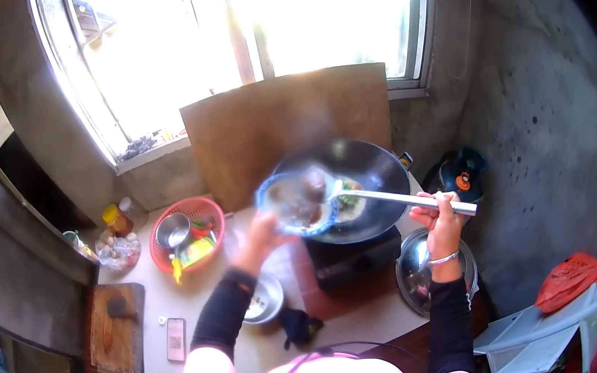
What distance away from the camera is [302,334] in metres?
0.559

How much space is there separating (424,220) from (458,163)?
929 mm

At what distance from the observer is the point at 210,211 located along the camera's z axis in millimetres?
896

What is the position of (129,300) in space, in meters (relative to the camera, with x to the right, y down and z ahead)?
(-0.651, 0.427, 0.631)

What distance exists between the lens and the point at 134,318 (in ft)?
1.906

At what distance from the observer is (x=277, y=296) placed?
63.2cm

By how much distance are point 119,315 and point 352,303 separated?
87.0 centimetres

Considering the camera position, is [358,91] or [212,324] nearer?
[212,324]

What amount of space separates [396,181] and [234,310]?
1.783 feet

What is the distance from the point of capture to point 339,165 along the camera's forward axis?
785mm

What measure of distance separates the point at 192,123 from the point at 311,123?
1.414ft

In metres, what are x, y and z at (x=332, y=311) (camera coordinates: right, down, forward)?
(0.106, 0.372, 0.618)

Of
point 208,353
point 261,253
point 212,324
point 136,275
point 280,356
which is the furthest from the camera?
point 136,275

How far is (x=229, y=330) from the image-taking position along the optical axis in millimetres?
312

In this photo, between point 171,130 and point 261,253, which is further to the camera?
point 171,130

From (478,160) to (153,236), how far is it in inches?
61.98

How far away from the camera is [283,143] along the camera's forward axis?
2.749 ft

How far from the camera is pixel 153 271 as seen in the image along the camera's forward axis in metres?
0.768

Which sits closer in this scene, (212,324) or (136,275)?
(212,324)

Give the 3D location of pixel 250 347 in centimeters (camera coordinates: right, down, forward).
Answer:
(-14.5, 50.0, 57.9)

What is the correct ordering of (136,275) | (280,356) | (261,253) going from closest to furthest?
1. (261,253)
2. (280,356)
3. (136,275)

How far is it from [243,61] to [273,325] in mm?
897

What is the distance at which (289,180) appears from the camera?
55.2cm
